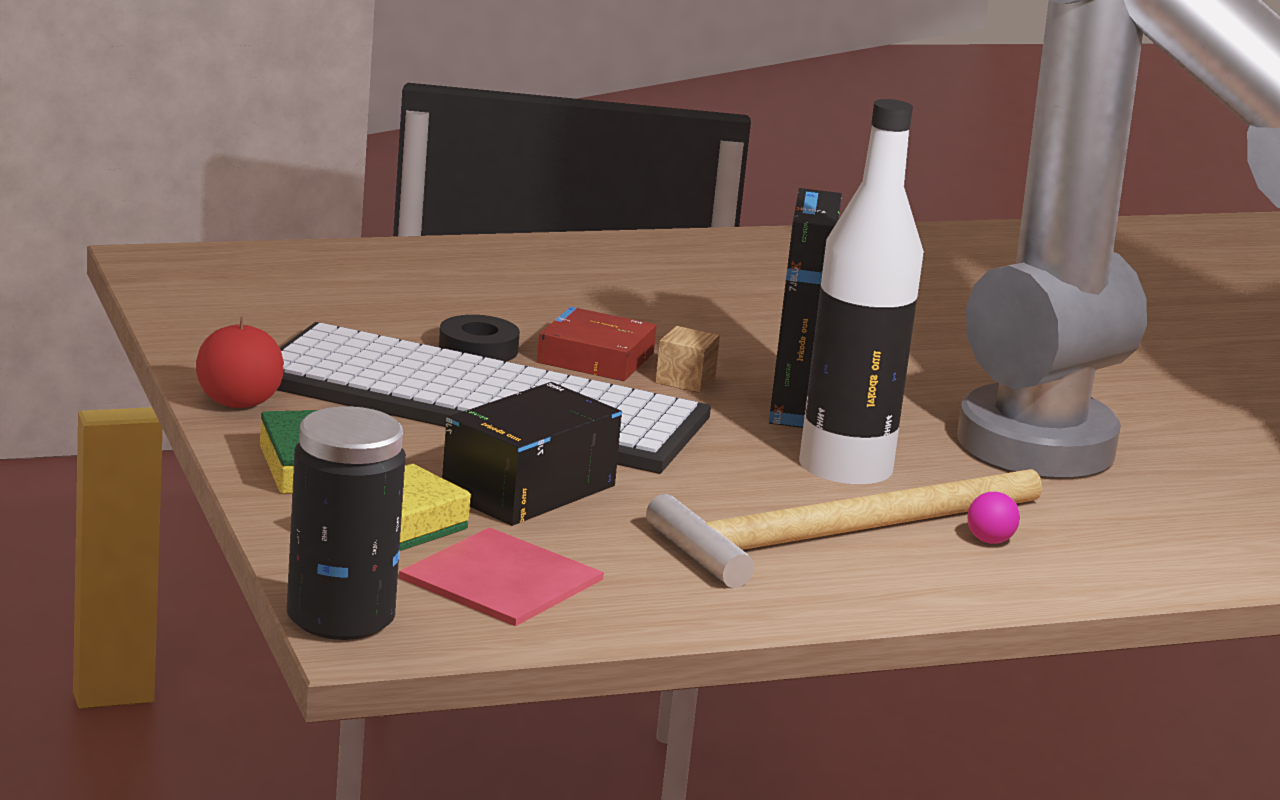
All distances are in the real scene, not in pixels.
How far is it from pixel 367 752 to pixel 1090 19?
1740 mm

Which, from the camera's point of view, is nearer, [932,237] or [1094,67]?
[1094,67]

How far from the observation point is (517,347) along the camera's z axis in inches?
94.09

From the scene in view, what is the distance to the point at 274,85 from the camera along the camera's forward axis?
4.19 meters

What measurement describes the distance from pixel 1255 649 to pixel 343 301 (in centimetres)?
202.3

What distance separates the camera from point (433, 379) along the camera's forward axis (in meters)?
2.29

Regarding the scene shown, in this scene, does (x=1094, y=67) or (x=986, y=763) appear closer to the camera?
(x=1094, y=67)

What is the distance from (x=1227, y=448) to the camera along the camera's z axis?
2347 millimetres

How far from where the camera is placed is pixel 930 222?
9.334 ft

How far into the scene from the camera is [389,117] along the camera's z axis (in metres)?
6.04

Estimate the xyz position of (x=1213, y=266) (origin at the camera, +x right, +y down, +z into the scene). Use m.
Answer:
(0.577, -0.134, 2.798)

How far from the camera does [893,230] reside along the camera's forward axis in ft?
7.01

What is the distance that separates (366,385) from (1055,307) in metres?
0.56

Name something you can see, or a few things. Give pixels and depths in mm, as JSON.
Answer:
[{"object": "ball", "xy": [993, 517], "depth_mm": 2099}]

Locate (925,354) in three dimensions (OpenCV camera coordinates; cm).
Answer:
(25.5, -4.1, 248.9)

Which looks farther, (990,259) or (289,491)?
(990,259)

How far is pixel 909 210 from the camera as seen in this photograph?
2.15m

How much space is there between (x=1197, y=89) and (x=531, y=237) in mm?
4627
